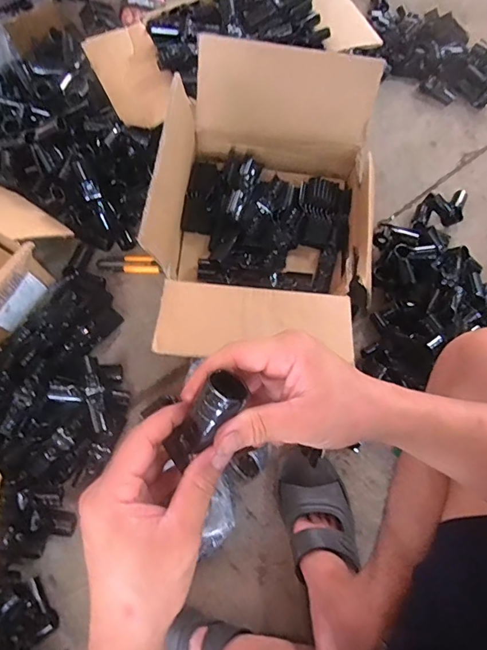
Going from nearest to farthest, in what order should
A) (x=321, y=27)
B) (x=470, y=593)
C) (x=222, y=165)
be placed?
(x=470, y=593) < (x=222, y=165) < (x=321, y=27)

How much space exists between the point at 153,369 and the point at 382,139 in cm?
68.9

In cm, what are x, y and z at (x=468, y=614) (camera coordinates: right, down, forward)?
(20.5, 26.4, 40.5)

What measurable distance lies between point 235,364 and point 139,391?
0.514m

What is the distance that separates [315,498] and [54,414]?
17.61 inches

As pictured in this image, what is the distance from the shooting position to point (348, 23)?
0.960 meters

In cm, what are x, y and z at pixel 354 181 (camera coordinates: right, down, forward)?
(21.2, -27.4, 84.7)

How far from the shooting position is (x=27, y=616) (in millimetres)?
642

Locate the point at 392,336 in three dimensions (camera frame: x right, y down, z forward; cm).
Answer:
(26.0, 1.9, 77.5)

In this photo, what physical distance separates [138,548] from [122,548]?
0.010 metres

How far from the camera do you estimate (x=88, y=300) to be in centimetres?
80.8

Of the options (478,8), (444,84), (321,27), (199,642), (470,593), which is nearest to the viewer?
(470,593)

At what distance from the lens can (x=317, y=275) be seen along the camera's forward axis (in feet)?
2.664

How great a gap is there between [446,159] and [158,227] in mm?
713

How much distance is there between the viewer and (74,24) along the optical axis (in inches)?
44.38

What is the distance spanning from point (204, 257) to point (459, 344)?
0.479 m

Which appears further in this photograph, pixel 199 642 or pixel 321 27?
pixel 321 27

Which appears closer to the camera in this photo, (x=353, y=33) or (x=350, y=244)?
(x=350, y=244)

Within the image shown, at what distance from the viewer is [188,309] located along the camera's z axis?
0.686m

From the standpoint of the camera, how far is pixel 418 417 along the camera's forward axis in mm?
320

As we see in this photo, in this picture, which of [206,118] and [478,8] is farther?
[478,8]

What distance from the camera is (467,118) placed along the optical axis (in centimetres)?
104.4

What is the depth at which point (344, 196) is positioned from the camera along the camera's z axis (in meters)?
0.854
